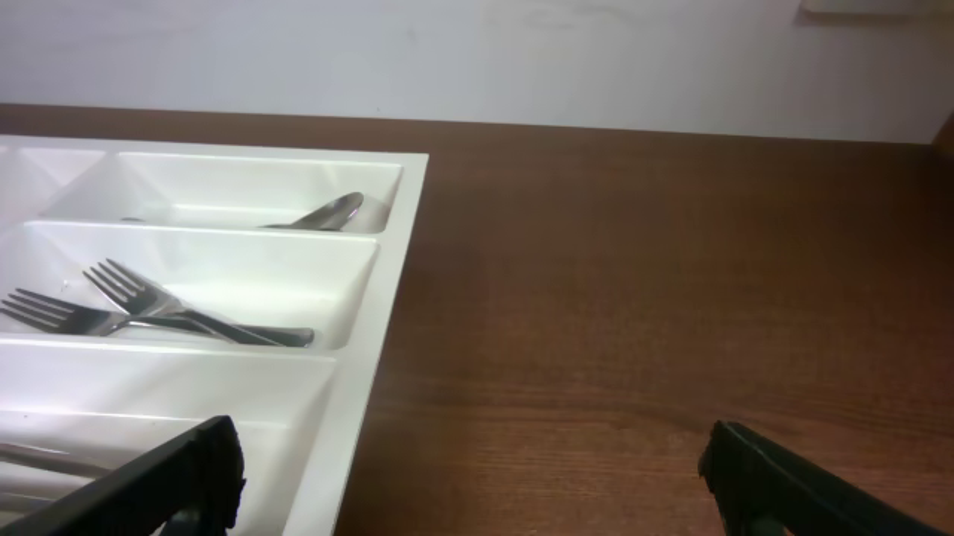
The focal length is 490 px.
How much more must the gripper move forward for its fingers to be level with the white tray located at (105, 395), in m?
Answer: Around 0.133 meters to go.
State whether the white tray located at (105, 395) appears left or right of the gripper.
Answer: Left, no doubt.
